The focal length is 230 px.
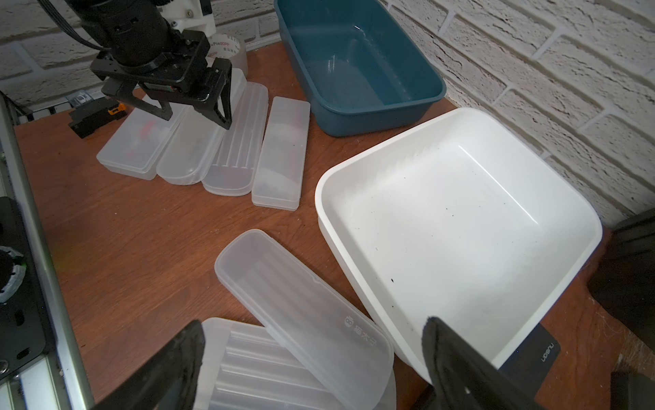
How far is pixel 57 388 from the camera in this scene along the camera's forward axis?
223mm

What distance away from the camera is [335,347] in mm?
250

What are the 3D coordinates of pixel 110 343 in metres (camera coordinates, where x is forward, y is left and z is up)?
(0.244, 0.219, -0.141)

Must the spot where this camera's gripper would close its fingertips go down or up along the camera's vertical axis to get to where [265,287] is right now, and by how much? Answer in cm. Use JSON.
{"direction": "down", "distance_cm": 4.3}

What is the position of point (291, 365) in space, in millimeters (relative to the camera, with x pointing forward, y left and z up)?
(241, 26, -160)

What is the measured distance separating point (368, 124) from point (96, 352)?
0.444m

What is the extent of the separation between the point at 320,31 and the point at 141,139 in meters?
0.454

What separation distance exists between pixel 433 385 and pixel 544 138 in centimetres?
55.1

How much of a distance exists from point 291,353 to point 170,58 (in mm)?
310

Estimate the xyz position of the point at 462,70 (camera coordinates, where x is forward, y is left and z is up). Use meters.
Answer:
(0.490, -0.314, 0.260)

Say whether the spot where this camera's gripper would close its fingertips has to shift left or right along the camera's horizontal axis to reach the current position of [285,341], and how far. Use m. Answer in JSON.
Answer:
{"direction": "left", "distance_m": 0.034}

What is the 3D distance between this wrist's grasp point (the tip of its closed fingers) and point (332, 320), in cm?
17.9

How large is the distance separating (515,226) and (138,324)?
1.727 ft

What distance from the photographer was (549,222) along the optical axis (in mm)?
345

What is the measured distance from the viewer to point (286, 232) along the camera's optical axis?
1.068ft

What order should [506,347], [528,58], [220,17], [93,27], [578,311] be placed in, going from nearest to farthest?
1. [93,27]
2. [506,347]
3. [578,311]
4. [528,58]
5. [220,17]

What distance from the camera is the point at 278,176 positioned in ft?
1.111

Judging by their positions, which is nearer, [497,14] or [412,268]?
[412,268]

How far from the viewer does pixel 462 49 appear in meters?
0.474

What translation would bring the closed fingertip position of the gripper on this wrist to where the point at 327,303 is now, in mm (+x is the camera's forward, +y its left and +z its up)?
(169, -12, -59)

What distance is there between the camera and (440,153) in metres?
0.401

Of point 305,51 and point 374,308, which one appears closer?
point 374,308

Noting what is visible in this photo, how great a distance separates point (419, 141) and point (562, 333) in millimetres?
307

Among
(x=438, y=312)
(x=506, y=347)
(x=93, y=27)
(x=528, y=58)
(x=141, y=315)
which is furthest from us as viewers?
(x=528, y=58)

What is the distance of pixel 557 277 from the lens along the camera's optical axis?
0.267 meters

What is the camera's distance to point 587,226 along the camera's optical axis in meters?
0.306

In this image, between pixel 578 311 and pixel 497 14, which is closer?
pixel 578 311
